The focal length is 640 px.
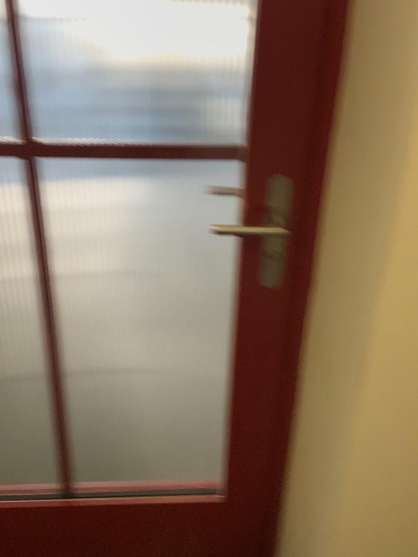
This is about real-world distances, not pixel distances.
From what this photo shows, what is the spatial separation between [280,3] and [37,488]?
4.01 ft

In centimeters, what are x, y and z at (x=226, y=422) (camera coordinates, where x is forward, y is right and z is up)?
(142, 4, -32)

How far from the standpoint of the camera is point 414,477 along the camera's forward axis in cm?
104

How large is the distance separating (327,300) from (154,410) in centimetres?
122

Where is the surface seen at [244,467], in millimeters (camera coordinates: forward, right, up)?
(1487, 82, -440)

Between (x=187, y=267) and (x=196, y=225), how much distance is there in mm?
392

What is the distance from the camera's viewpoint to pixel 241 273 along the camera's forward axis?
1.25 metres

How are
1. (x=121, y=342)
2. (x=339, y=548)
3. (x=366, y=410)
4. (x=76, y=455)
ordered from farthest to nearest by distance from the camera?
1. (x=121, y=342)
2. (x=76, y=455)
3. (x=339, y=548)
4. (x=366, y=410)

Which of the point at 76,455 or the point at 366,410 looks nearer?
the point at 366,410

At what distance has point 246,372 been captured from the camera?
4.40ft

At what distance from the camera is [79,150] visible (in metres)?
1.12

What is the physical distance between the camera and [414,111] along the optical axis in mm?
705

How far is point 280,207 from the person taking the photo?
1.11m

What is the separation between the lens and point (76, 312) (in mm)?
2627

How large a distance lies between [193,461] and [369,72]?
147 cm

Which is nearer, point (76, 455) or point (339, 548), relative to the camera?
point (339, 548)

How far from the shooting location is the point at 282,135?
41.8 inches

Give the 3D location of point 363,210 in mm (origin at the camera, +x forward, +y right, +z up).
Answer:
(850, 207, 91)

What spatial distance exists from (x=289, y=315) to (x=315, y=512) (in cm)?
37

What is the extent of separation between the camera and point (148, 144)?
44.9 inches

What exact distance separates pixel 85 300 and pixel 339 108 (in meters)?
1.92

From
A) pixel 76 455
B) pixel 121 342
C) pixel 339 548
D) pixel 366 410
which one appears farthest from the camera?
pixel 121 342
